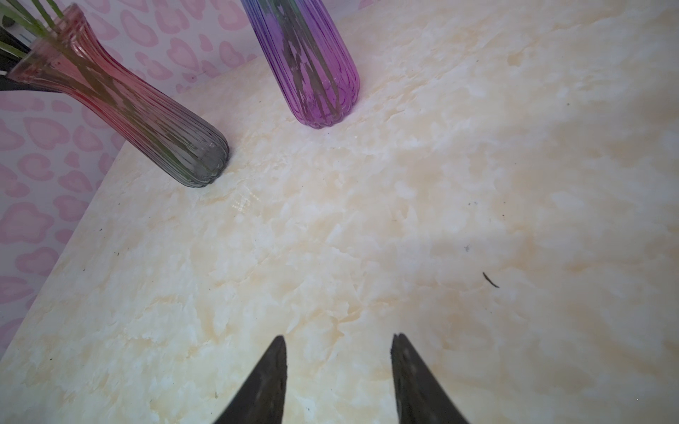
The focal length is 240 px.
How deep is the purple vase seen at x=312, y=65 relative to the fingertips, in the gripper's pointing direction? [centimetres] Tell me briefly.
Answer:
The purple vase seen at x=312, y=65 is 24.9 cm ahead.
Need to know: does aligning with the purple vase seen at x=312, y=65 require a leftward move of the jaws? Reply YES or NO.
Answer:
YES.
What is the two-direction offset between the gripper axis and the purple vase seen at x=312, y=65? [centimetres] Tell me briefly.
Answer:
You'd move 2.4 cm to the left and 10.6 cm up.
